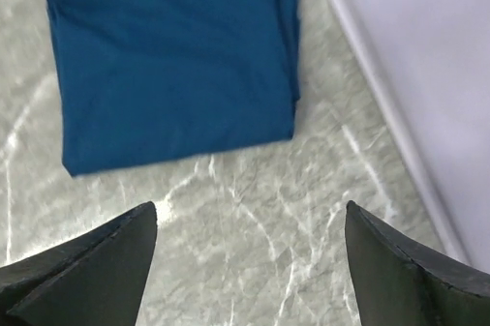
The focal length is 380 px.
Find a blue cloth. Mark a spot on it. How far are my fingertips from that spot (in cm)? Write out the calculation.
Where the fingertips would meet: pixel (248, 213), depth ≈ 14.9 cm
Blue cloth: pixel (175, 57), depth ≈ 36.6 cm
Forward = object depth - fingertip depth = 36.6 - 14.9 = 21.7 cm
Right of the fingertips ≈ -7.8 cm
Down from the fingertips ≈ -12.3 cm
Straight-line distance = √(forward² + right² + down²) = √(21.7² + (-7.8)² + (-12.3)²) = 26.1 cm
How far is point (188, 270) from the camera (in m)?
0.380
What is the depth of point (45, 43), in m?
0.409
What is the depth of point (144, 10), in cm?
37.4
